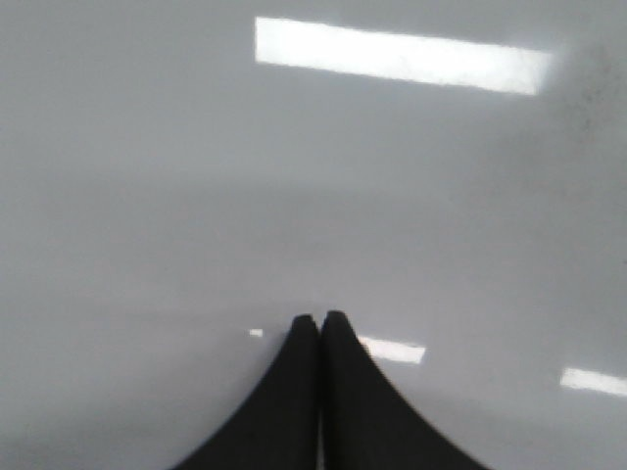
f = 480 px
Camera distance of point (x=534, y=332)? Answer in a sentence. From the lens, point (x=534, y=332) is about 0.131 m away.
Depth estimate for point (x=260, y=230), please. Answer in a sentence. Looking through the camera, point (x=260, y=230) is about 0.133 m away.
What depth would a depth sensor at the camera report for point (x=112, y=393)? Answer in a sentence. The distance from the camera to point (x=112, y=393) is 0.129 m.
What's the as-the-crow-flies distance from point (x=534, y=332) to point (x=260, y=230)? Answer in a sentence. A straight line from point (x=534, y=332) to point (x=260, y=230) would be 0.080 m long.
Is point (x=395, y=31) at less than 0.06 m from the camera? Nope
